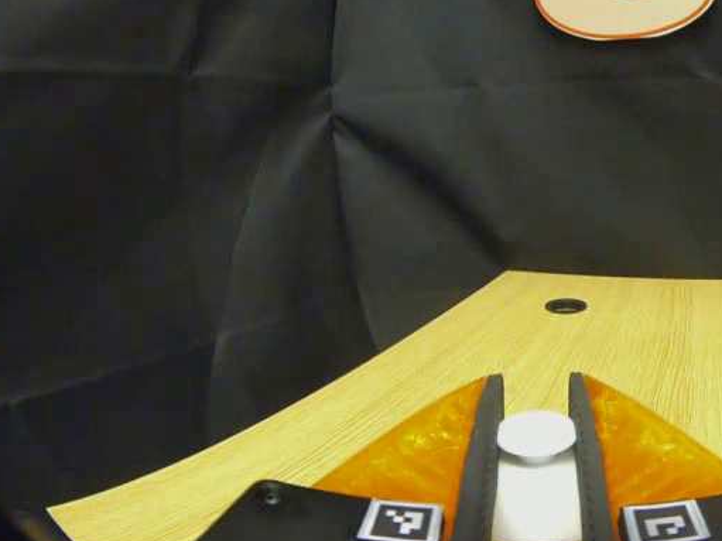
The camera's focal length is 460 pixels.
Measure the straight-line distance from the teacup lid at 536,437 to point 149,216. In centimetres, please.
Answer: 50.3 centimetres
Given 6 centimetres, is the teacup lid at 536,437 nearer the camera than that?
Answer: no
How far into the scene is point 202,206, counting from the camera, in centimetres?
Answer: 55.1 centimetres
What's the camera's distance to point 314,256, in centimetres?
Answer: 73.0 centimetres
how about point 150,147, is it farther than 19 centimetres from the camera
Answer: yes
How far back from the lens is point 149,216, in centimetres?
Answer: 49.6 centimetres
